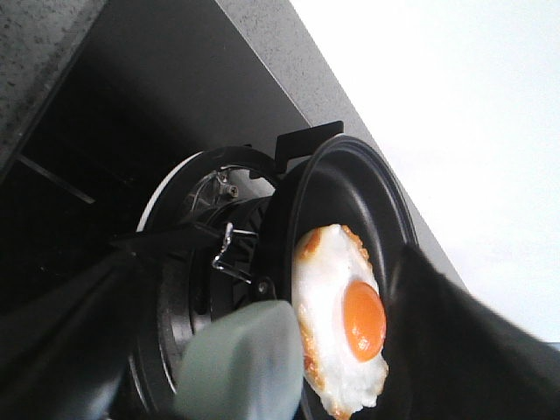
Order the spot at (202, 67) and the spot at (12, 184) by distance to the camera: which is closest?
the spot at (12, 184)
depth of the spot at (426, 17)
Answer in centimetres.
38.2 centimetres
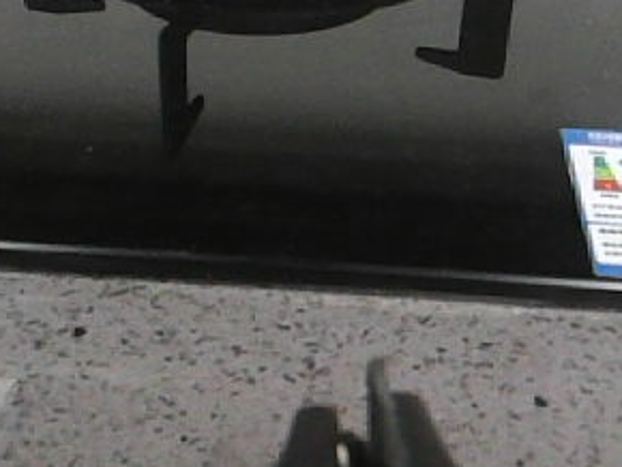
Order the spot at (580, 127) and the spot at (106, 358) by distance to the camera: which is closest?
the spot at (106, 358)
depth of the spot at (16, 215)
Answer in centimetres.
24.1 centimetres
